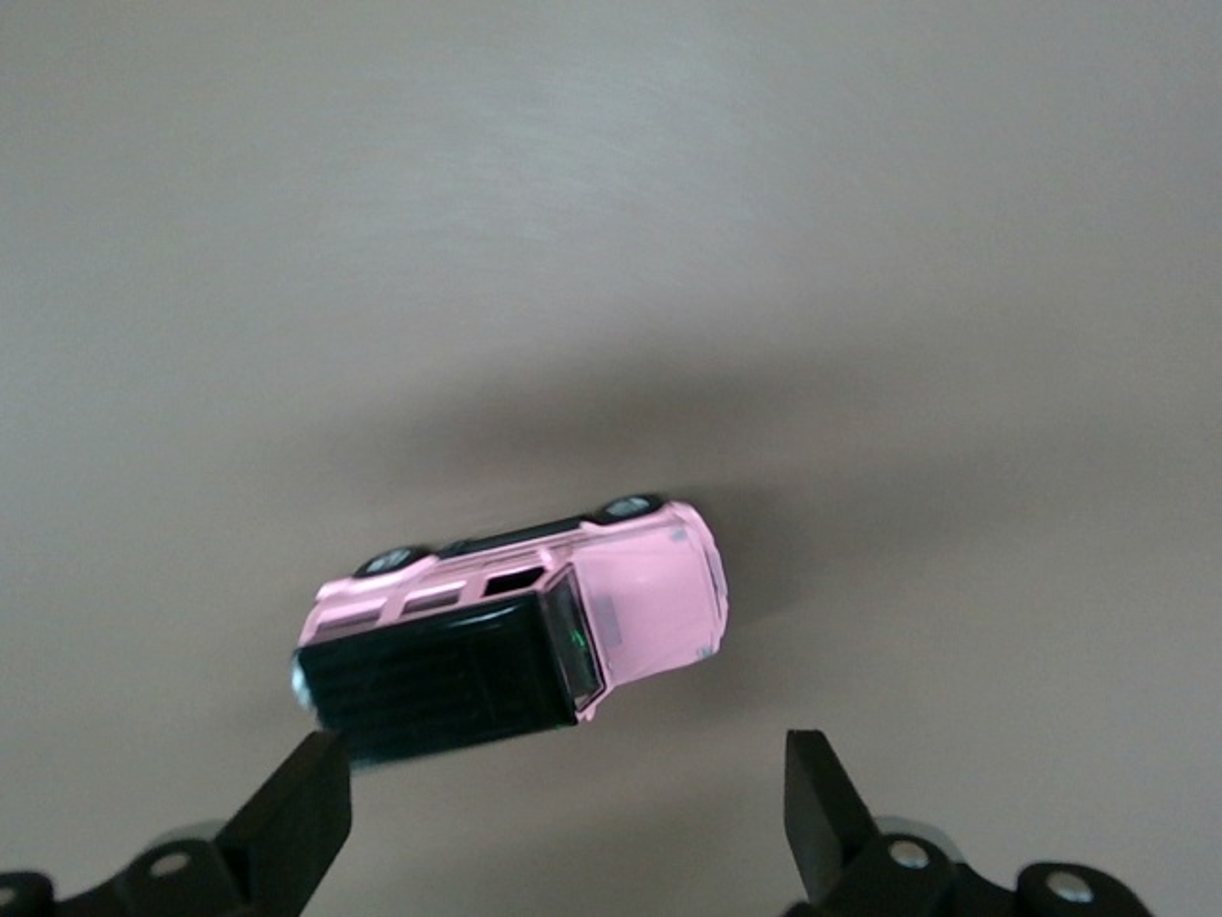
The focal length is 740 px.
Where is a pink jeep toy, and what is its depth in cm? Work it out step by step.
Location: (489, 639)
Opposite edges: (294, 678), (725, 582)
Size in pixels = √((725 − 294)² + (678 − 582)²) = 442 px
Physical size ≈ 12.2 cm
Depth = focal length × physical size ÷ size in pixels = 740 × 12.2 ÷ 442 = 20.4 cm
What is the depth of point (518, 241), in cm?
21.3
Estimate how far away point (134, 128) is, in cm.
20.4
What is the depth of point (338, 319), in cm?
21.8
